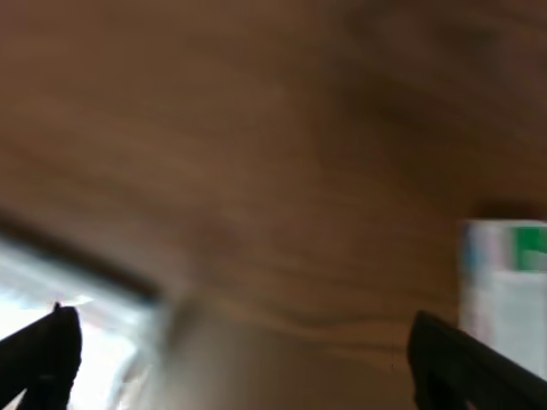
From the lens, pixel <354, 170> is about 300 millimeters away.
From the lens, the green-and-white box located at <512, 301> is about 280 millimeters away.
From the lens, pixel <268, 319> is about 292 millimeters away.
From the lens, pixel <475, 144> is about 310 millimeters away.
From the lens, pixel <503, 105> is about 312 millimeters away.
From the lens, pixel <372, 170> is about 301 millimeters away.
